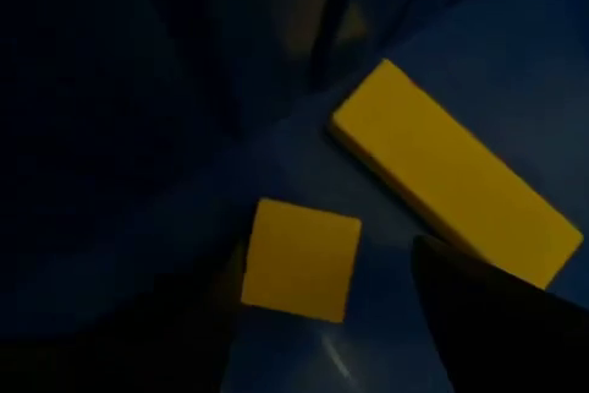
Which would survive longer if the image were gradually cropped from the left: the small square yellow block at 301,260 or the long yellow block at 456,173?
the long yellow block
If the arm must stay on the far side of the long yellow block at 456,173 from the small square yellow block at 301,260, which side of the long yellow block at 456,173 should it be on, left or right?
right
